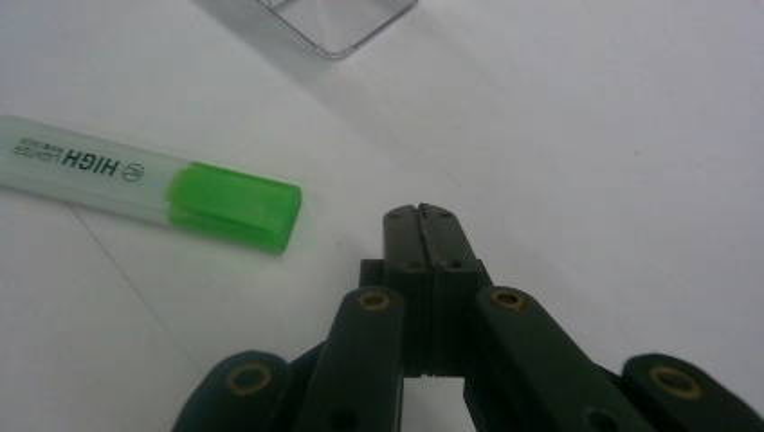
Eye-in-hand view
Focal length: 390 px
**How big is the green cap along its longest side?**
4.3 centimeters

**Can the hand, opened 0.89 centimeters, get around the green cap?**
no

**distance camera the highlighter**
13.4 centimeters

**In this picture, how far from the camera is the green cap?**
13.0 centimeters

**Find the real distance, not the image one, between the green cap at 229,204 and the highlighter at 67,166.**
5.9 centimeters

